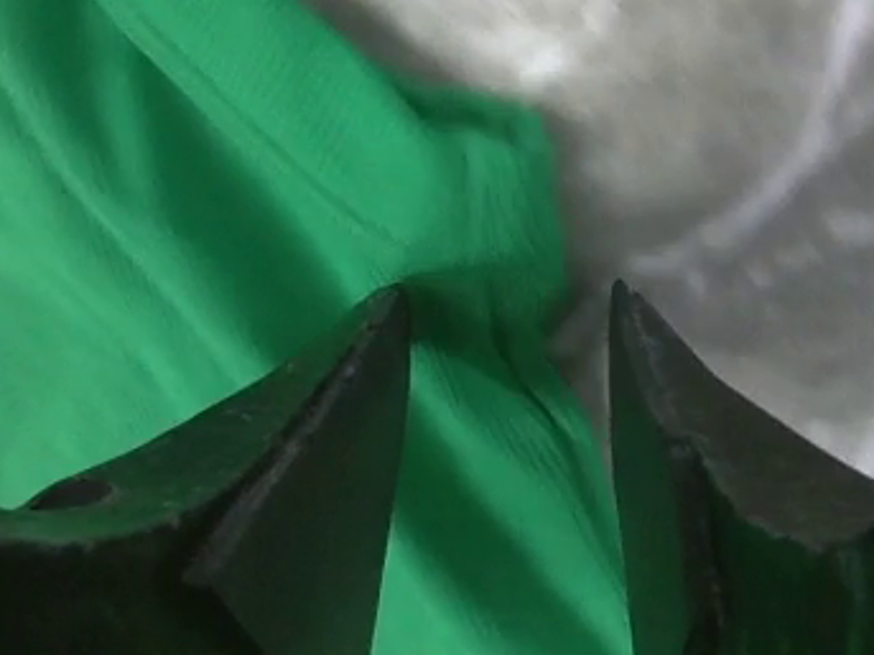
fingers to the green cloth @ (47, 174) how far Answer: About 83 mm
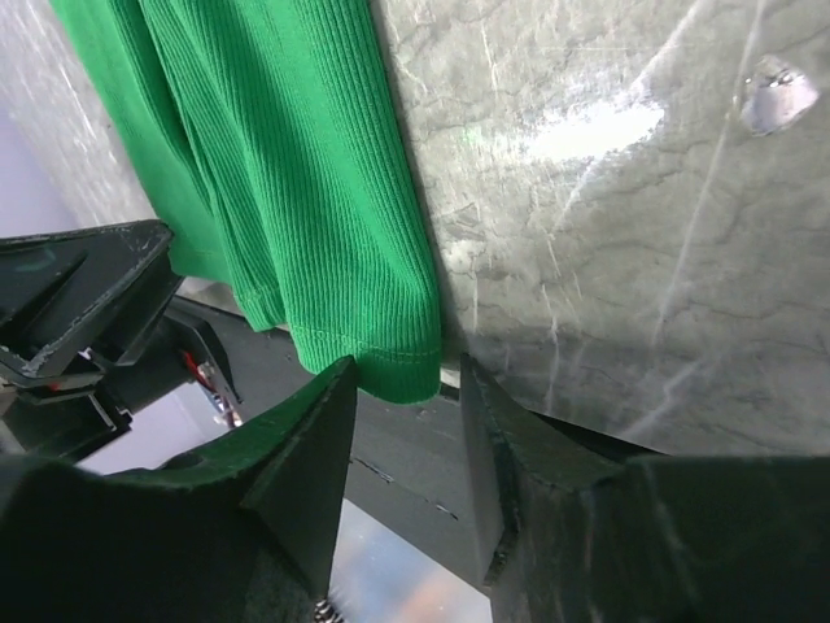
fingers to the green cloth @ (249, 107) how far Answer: About 84 mm
